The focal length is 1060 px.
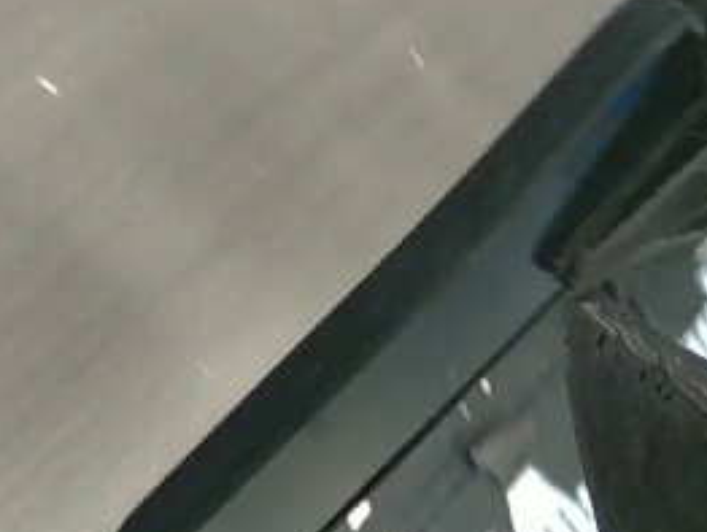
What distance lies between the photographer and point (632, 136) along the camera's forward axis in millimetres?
210

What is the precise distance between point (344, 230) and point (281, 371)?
292 millimetres

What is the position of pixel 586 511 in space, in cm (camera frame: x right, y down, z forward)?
(10.8, 11.4, 51.0)

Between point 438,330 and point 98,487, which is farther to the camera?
point 98,487

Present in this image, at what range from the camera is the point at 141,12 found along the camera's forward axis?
0.462 metres

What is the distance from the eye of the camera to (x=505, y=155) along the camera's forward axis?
0.192 metres

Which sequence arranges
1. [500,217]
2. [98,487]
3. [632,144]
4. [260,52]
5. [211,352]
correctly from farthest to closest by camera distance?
[260,52], [211,352], [98,487], [632,144], [500,217]

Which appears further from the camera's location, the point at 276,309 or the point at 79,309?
the point at 276,309

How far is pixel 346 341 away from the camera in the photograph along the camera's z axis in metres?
0.192

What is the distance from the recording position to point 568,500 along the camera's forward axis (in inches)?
19.96

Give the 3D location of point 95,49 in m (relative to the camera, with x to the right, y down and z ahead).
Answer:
(-0.111, -0.093, 0.447)

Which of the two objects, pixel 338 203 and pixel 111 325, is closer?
pixel 111 325

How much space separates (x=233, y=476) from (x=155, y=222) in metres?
0.263

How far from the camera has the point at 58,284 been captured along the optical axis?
1.373ft

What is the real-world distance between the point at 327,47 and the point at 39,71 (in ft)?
0.460

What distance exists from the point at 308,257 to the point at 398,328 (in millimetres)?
283

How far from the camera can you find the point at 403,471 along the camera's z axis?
0.471 m

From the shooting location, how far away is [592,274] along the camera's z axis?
23.2 centimetres

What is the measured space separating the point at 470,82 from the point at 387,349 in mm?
366

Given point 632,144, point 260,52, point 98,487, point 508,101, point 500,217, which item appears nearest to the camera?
point 500,217

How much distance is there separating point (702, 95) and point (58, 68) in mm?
298

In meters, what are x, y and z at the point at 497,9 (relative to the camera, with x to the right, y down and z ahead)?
(0.076, -0.136, 0.559)

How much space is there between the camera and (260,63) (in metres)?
0.485
